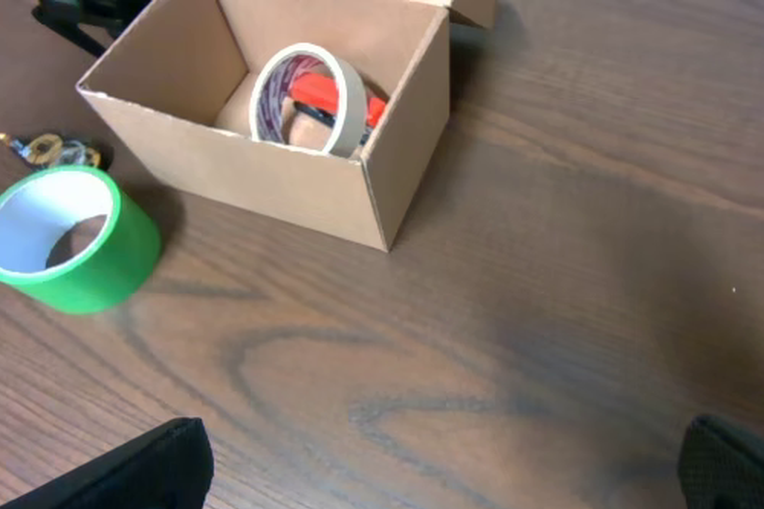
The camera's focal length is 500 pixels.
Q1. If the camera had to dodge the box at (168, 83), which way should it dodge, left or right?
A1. right

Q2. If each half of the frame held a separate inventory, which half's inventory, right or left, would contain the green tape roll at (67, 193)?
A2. left

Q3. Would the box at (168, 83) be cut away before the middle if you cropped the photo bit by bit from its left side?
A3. yes

